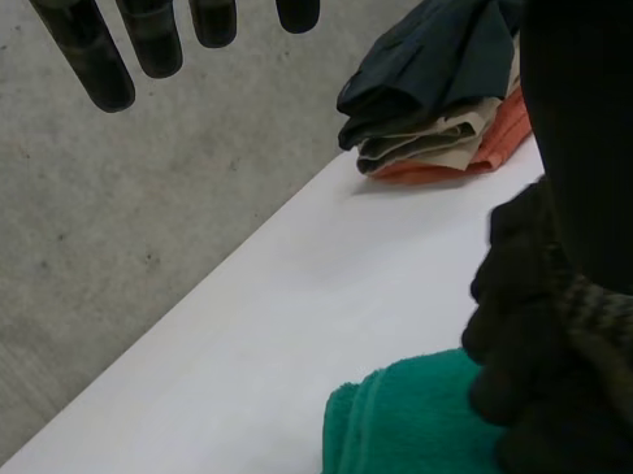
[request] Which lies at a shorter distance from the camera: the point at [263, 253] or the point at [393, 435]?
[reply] point at [393, 435]
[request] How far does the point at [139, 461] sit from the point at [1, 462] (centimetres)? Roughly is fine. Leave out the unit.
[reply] 26
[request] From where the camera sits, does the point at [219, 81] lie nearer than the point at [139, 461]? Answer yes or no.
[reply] No.
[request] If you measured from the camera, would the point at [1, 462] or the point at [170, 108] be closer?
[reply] point at [1, 462]
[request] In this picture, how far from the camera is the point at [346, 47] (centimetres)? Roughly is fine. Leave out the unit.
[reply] 103
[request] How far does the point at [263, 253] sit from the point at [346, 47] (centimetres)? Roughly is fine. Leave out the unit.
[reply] 53
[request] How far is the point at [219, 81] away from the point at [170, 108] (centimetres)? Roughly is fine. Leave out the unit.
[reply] 10
